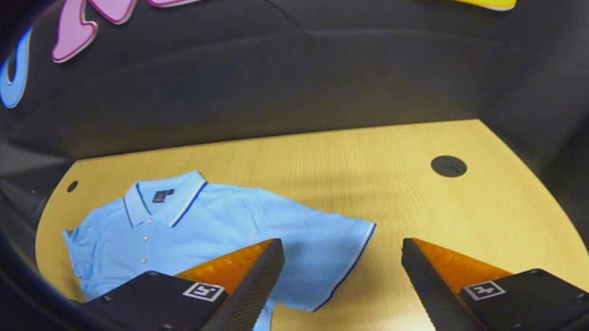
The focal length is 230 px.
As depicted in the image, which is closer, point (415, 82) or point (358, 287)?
point (358, 287)

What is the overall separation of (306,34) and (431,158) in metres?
0.269

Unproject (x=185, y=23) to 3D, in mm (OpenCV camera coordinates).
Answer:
(-157, -198, 200)

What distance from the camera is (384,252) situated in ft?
0.696

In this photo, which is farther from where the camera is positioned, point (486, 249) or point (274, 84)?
point (274, 84)

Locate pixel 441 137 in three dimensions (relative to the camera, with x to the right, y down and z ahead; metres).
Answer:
(0.250, -0.055, 0.331)

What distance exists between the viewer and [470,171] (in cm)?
26.0

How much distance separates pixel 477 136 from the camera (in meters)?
0.311

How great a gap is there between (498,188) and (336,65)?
0.306 meters

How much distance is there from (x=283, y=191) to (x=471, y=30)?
1.237ft

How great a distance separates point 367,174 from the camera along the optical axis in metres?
0.306

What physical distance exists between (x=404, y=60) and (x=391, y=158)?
0.551ft

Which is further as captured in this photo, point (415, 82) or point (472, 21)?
point (415, 82)

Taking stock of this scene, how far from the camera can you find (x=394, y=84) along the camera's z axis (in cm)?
30.3

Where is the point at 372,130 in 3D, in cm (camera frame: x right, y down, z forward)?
(13.6, -7.2, 38.5)

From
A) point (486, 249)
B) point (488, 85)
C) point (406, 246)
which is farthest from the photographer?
point (488, 85)

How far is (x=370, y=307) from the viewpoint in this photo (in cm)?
16.8

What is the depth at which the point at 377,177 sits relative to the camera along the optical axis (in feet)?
0.979

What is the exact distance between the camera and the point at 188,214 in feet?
1.016

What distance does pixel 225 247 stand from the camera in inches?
10.14

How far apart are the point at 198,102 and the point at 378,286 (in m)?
0.387

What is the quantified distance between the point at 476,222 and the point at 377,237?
12.8 cm

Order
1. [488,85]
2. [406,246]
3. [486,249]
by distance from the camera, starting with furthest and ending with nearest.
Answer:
[488,85], [486,249], [406,246]
